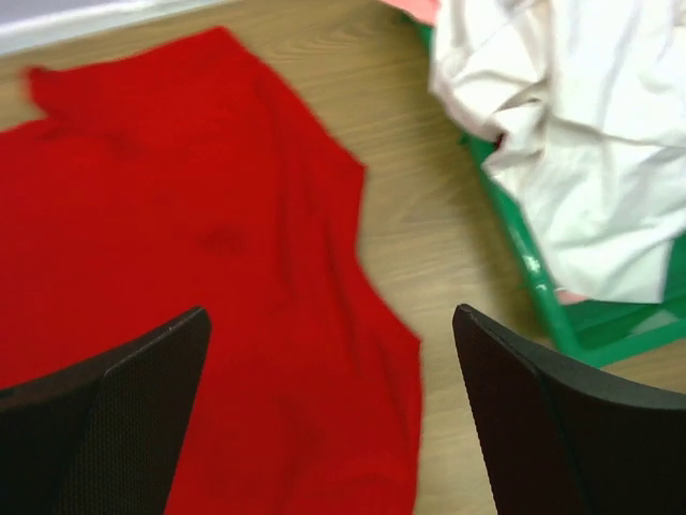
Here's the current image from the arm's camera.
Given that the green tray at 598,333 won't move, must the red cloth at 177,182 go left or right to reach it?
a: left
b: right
b
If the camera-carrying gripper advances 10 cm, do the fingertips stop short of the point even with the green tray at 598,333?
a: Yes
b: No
b
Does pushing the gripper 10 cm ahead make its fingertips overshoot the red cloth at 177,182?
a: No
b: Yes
a
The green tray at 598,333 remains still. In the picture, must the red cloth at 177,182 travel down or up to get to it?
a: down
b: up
a
